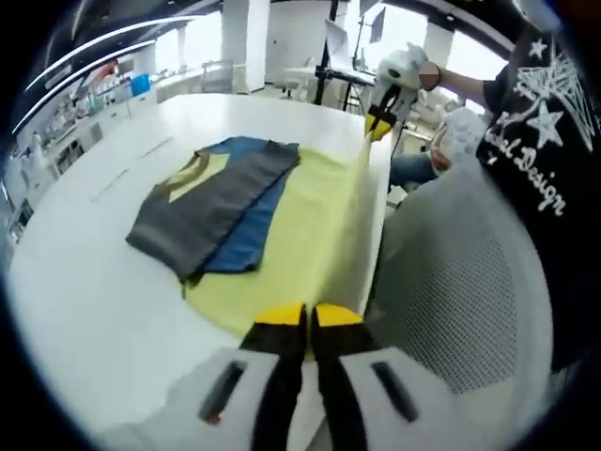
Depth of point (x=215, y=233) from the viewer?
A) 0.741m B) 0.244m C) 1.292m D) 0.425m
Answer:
B)
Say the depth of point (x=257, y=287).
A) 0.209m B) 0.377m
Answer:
A)
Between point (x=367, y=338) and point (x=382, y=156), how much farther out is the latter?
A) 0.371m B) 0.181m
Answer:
A)
